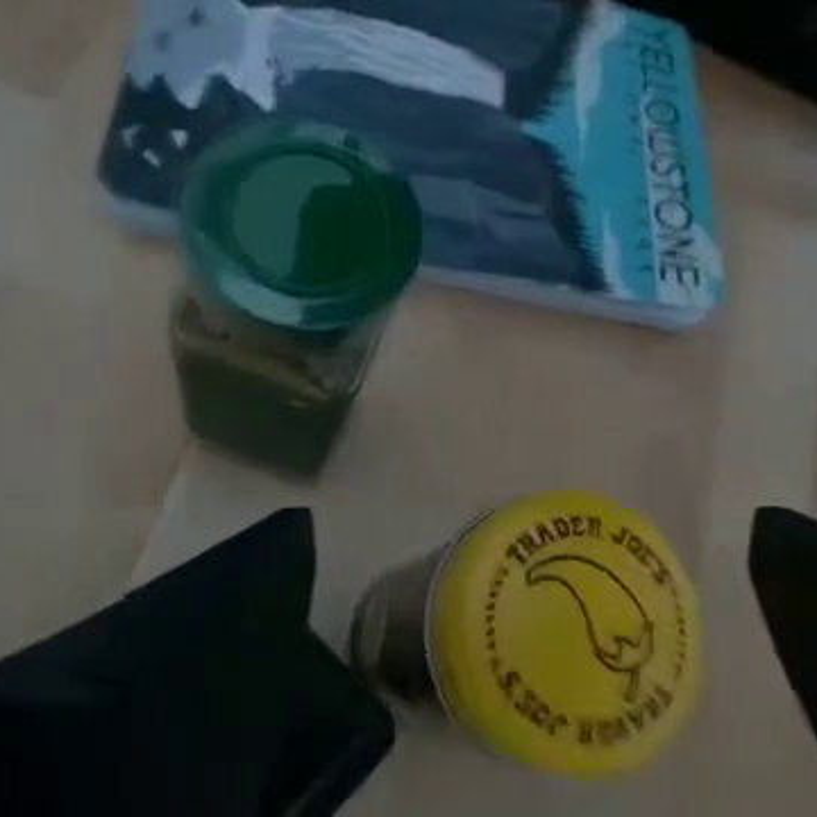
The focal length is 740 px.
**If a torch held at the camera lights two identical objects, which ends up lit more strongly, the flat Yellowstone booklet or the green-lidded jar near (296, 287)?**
the green-lidded jar

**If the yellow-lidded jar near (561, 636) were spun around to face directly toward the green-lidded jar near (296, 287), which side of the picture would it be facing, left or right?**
left

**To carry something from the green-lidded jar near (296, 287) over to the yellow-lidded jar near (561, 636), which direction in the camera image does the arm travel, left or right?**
right

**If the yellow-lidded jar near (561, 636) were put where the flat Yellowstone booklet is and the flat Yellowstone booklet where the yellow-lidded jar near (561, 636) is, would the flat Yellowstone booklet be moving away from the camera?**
no

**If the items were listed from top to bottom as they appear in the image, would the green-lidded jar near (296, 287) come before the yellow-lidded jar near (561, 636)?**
yes

